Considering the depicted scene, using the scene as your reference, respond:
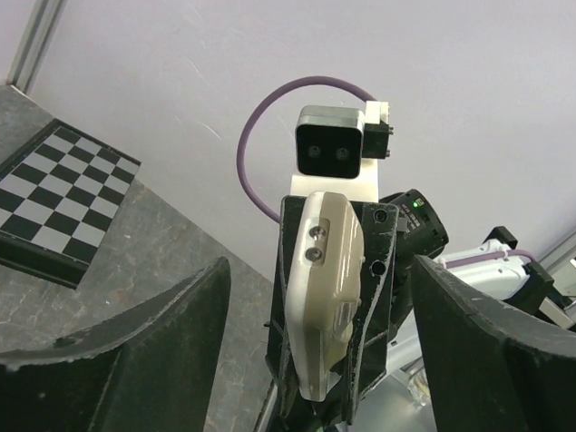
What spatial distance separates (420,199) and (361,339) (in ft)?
0.558

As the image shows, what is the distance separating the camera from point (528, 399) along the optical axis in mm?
61

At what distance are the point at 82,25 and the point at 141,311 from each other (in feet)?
2.760

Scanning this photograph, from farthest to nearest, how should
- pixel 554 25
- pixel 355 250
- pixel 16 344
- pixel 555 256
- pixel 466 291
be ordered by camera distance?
pixel 555 256 > pixel 554 25 > pixel 16 344 > pixel 355 250 > pixel 466 291

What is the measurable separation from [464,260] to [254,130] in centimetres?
47.0

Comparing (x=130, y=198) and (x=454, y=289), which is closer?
(x=454, y=289)

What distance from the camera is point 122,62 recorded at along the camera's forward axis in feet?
2.533

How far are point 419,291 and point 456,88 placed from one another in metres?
0.626

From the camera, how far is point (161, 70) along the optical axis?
76.0cm

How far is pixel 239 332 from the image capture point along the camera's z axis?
0.658 metres

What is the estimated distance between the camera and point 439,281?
11.1 centimetres

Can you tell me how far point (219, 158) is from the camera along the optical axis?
2.600ft

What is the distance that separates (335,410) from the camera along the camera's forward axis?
0.490 m

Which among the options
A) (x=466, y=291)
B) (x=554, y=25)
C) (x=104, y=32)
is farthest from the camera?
(x=104, y=32)

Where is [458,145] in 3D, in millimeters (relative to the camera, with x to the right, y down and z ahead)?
(309, -127, 682)

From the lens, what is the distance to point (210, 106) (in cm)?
76.2

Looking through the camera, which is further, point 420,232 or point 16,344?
point 16,344

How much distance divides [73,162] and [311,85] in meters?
0.419

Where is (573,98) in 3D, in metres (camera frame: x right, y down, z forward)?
(0.480, -0.198, 0.612)

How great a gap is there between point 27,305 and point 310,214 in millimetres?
498

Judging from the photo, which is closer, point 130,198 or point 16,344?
point 16,344

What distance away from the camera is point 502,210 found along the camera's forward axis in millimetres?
702

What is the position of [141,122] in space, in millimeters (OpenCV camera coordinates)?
(-287, -184, 806)
